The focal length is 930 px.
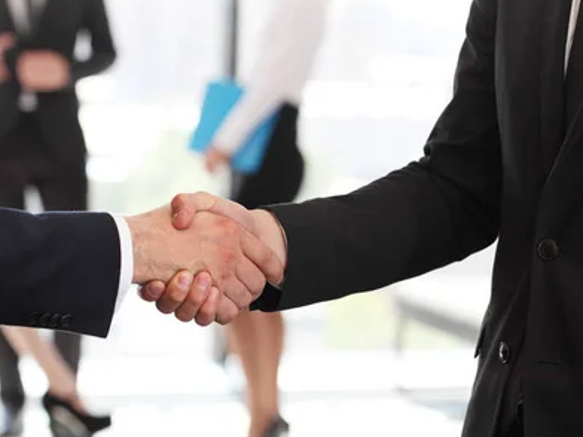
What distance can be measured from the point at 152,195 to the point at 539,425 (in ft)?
9.96

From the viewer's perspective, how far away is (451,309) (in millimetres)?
4407

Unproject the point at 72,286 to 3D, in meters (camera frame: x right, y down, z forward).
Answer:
(-0.31, 0.10, 1.31)

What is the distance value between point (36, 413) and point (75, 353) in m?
0.31

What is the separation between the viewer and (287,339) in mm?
4047

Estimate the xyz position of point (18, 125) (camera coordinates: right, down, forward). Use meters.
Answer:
(-1.12, -0.38, 3.79)

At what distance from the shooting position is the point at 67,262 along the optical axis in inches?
51.4

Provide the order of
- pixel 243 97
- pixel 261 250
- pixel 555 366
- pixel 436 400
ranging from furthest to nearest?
pixel 436 400, pixel 243 97, pixel 261 250, pixel 555 366

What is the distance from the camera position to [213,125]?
152 inches

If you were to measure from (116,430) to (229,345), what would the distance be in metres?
0.63

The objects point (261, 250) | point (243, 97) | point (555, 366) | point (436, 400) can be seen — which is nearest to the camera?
point (555, 366)

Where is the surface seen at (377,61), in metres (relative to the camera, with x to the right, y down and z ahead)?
(0.39, -0.71, 4.30)

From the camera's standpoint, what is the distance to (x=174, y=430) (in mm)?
3948

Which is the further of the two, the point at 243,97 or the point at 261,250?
the point at 243,97

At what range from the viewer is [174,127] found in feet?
13.4

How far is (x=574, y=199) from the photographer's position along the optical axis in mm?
1261

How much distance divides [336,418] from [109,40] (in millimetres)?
1930

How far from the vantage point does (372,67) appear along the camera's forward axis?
4.29 meters

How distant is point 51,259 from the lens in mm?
1292

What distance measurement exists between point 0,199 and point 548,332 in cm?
298

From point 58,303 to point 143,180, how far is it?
2.83 m

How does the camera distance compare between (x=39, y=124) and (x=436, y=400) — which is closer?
(x=39, y=124)

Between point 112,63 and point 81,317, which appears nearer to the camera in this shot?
point 81,317
